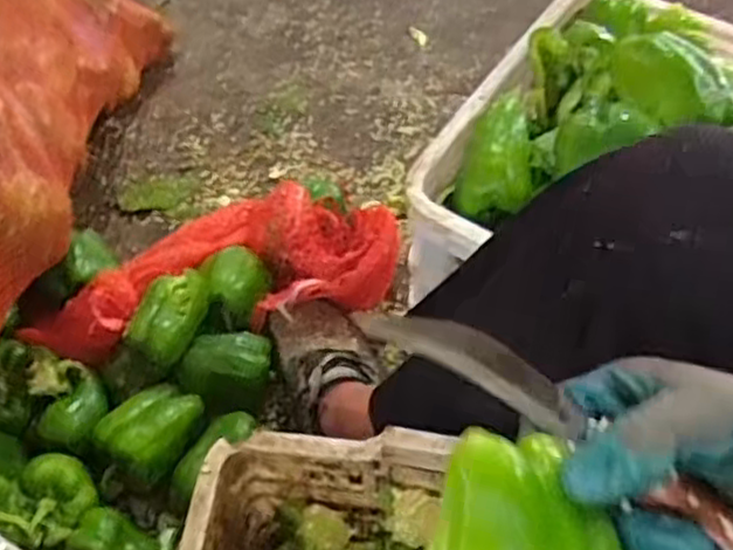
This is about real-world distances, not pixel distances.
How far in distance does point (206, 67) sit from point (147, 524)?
0.66m

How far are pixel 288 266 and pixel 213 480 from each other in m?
0.35

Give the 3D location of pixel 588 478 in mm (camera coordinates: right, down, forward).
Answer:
(91, 83, 327)

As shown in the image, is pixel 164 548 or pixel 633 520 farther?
pixel 164 548

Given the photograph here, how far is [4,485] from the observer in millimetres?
721

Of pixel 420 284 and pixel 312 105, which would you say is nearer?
pixel 420 284

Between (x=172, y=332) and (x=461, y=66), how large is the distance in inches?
24.69

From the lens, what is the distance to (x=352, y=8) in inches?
50.35

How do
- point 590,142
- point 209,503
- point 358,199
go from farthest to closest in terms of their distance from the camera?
1. point 358,199
2. point 590,142
3. point 209,503

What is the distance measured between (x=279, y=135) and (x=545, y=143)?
476 millimetres

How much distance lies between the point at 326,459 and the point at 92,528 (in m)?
0.30

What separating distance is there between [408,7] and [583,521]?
1069mm

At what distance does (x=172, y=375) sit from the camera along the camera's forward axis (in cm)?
81.8

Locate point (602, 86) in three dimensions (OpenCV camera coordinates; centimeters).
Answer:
(20.4, -16.3, 70.5)

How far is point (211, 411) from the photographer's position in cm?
83.6

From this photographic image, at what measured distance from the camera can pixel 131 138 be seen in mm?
1111

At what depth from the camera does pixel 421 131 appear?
1.10 metres

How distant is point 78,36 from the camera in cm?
93.8

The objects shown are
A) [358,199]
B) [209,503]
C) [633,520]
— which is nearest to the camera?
[633,520]

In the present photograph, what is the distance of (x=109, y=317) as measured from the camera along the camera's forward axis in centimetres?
81.4

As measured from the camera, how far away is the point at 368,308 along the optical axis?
91.0 centimetres

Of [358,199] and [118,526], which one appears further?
[358,199]

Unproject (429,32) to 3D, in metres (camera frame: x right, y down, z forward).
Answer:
(0.094, -0.361, 1.211)
